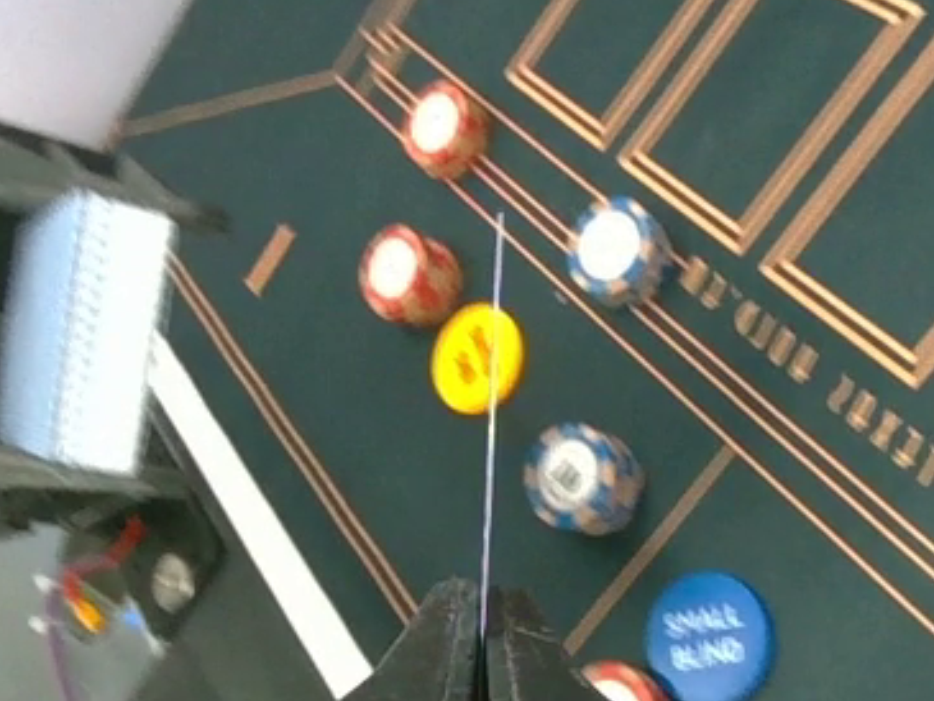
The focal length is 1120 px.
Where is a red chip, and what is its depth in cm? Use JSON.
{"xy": [408, 269], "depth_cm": 51.1}
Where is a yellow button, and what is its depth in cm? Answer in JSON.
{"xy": [482, 341], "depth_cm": 49.7}
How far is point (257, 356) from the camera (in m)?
0.613
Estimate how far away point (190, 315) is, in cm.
66.3
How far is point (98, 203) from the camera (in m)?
0.261
